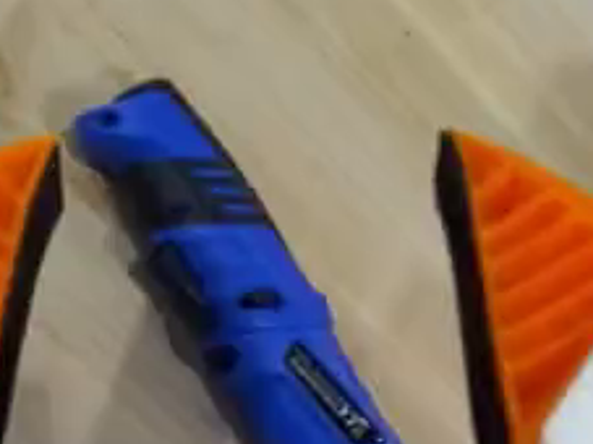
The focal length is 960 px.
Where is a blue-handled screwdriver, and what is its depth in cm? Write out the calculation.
Location: (215, 254)
Opposite edges: (208, 370), (325, 301)
Span in pixels = √((325 - 208)² + (370 - 301)²) = 136 px
Real span ≈ 5.0 cm
Depth = focal length × real span / span in pixels = 960 × 5.0 / 136 = 35.3 cm
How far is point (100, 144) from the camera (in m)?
0.337
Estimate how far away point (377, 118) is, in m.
0.442
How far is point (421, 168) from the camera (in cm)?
44.9
